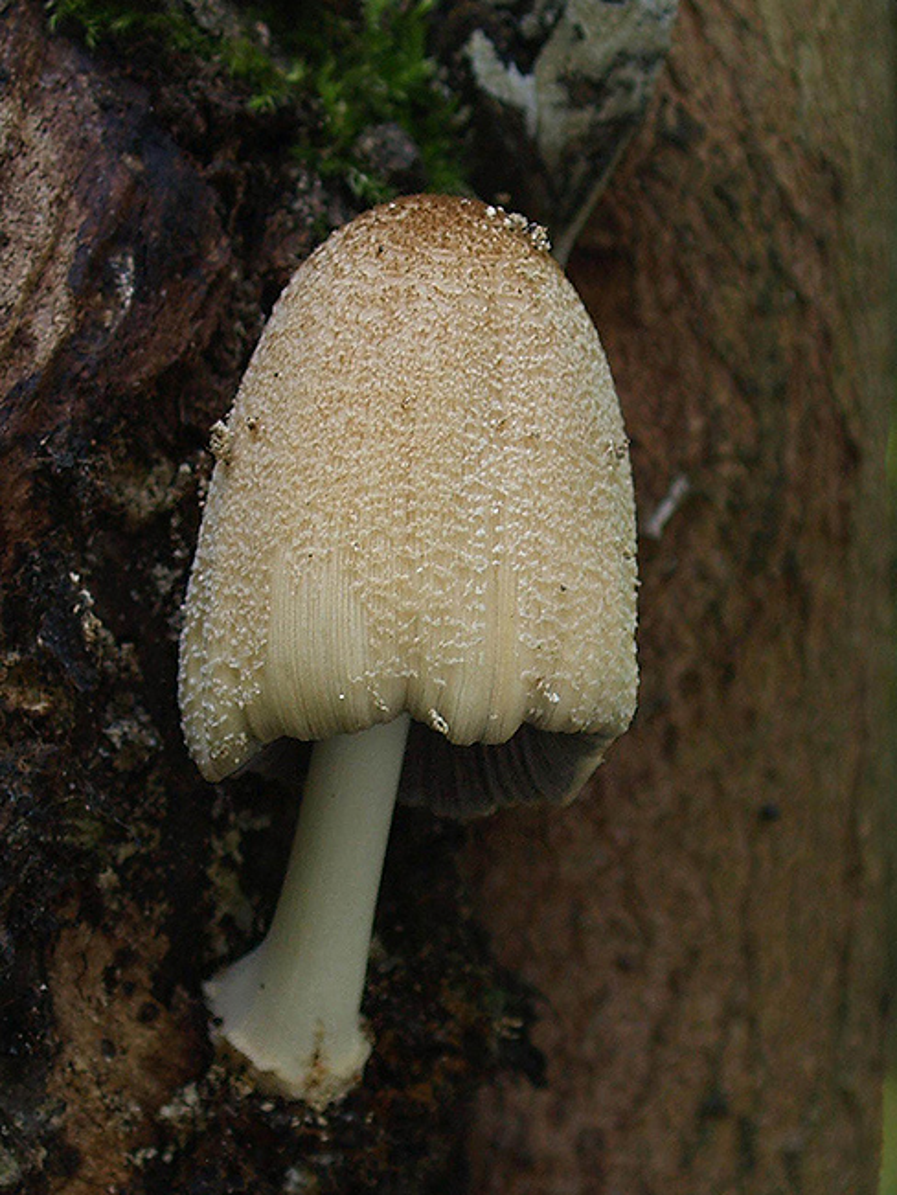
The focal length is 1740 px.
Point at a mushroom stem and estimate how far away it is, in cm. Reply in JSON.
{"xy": [320, 927], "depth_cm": 12.7}
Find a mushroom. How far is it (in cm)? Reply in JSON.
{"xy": [401, 585], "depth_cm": 11.0}
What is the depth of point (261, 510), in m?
0.12
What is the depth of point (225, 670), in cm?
11.5
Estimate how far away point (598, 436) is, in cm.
12.0
